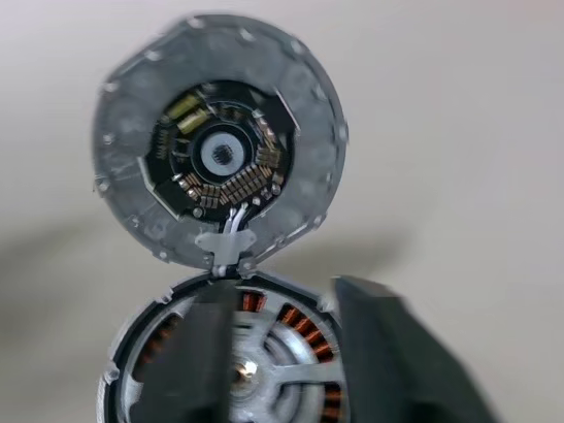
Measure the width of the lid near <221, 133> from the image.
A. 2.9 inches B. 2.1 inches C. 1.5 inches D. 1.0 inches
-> A.
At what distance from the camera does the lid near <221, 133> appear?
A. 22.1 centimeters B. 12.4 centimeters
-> B.
